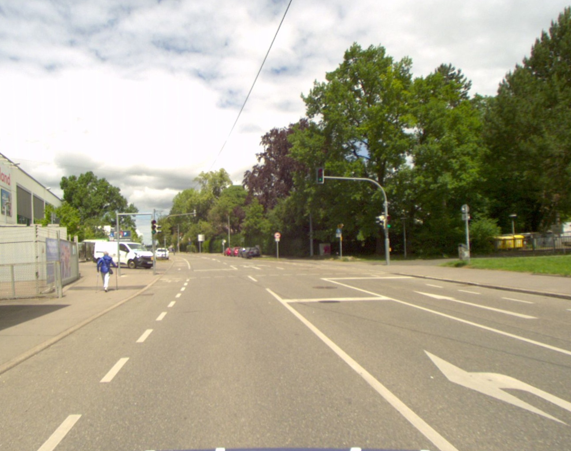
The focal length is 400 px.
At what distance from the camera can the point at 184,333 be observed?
754 centimetres

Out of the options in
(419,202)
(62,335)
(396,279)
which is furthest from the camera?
(419,202)

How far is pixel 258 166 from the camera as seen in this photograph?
63.3m

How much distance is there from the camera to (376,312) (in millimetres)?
9654

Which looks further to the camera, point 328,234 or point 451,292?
point 328,234

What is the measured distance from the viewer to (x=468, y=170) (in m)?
30.9

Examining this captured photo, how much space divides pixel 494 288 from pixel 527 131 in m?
20.3

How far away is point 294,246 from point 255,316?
38.7 m

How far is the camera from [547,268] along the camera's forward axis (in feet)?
61.3

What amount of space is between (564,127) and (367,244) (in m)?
20.7

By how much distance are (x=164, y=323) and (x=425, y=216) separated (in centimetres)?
3530

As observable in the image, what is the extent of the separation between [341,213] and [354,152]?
5.92m

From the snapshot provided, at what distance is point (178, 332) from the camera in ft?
25.0

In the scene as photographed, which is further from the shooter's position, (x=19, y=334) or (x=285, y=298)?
(x=285, y=298)

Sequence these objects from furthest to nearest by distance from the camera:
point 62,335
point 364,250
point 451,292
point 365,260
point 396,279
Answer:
point 364,250
point 365,260
point 396,279
point 451,292
point 62,335

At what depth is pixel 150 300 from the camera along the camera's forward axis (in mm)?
12416

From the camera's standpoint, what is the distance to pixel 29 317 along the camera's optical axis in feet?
29.0

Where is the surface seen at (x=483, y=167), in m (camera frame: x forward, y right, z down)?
(30.61, 13.22, -3.90)

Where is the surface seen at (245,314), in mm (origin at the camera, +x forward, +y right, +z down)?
(9470, -1027, 2149)

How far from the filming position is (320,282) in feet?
55.1

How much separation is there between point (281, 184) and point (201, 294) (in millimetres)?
45018

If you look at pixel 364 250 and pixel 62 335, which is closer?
pixel 62 335

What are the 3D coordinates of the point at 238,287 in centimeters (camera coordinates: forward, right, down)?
(1531, -192, 242)
